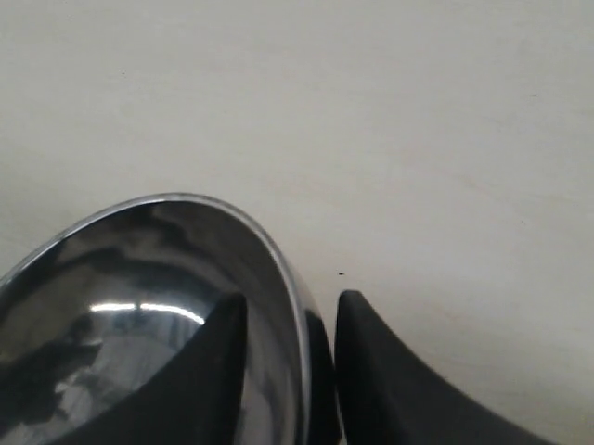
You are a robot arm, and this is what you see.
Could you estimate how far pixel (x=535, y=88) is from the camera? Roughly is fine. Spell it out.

Two hundred sixty-three millimetres.

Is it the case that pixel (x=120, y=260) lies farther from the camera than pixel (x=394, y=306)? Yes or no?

No.

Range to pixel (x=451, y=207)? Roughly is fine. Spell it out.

Two hundred forty millimetres.

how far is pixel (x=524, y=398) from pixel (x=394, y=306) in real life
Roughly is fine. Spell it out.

Sixty-five millimetres.

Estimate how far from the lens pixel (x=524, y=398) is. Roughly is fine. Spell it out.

One hundred ninety-nine millimetres.

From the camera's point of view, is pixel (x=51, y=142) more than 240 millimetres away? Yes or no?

Yes.

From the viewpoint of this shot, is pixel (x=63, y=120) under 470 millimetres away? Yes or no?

Yes.

